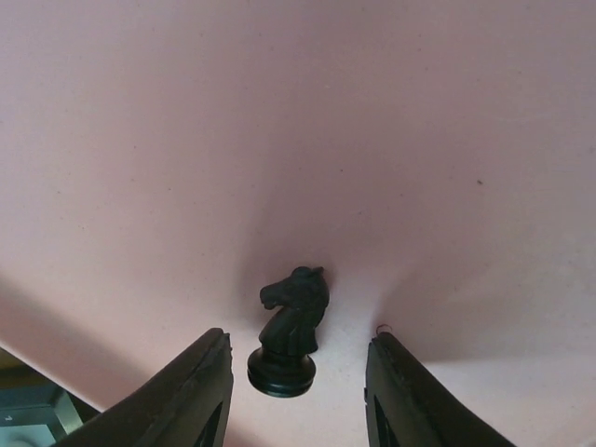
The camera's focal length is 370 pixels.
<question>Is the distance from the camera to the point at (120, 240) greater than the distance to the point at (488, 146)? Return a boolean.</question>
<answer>True</answer>
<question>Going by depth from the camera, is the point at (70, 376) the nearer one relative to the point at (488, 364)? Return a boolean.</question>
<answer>False</answer>
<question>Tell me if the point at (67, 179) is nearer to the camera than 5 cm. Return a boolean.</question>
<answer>False</answer>
